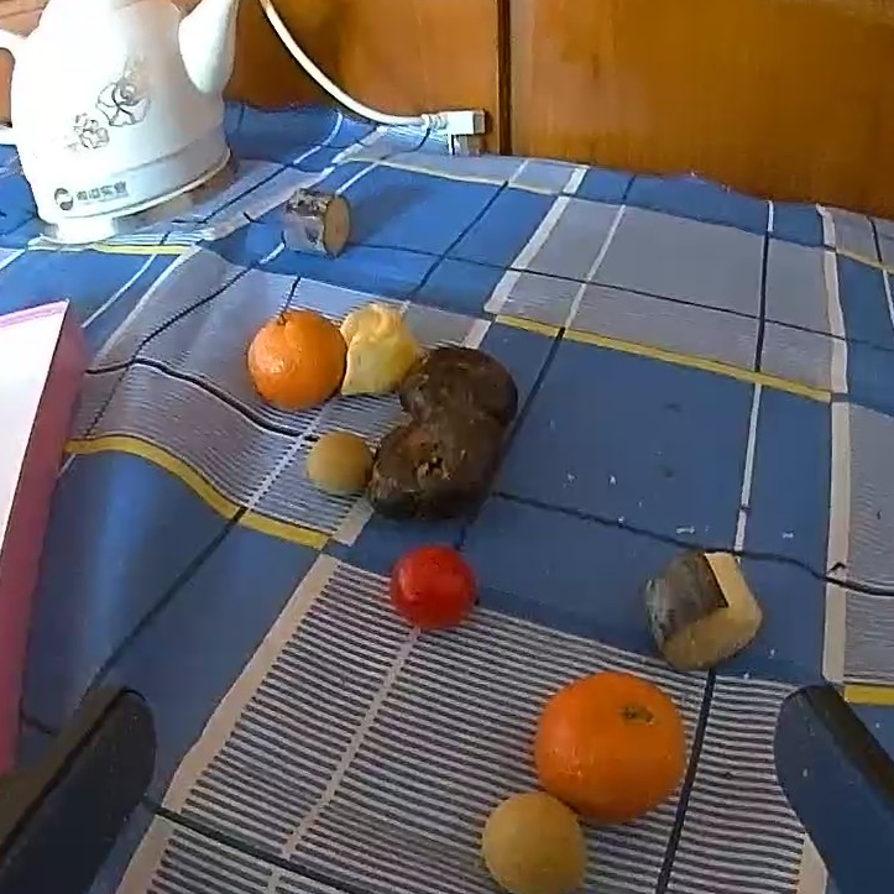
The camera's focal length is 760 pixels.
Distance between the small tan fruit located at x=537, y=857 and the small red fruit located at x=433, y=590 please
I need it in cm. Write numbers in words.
nine centimetres
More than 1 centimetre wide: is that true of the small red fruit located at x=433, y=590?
yes
